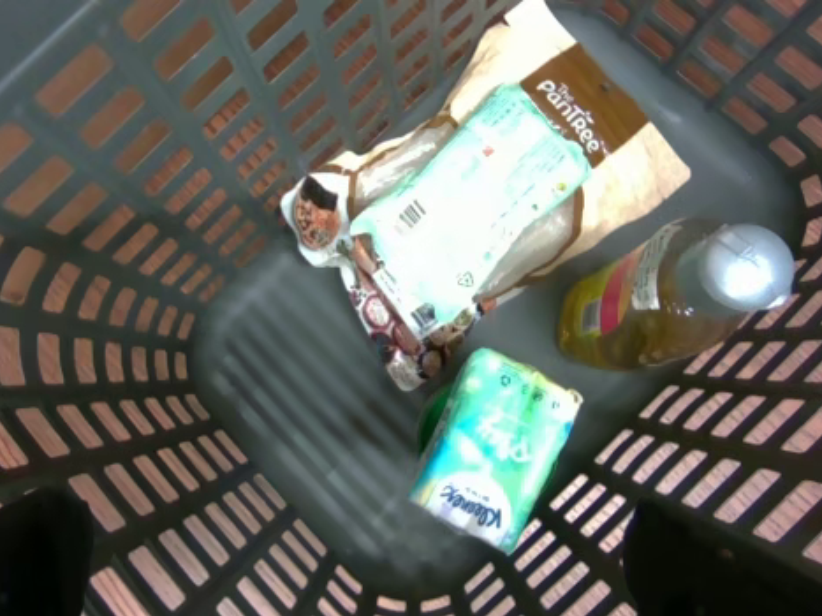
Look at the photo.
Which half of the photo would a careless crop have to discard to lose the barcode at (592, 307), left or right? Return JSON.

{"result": "right"}

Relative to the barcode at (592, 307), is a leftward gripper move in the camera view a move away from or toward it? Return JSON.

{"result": "away from"}

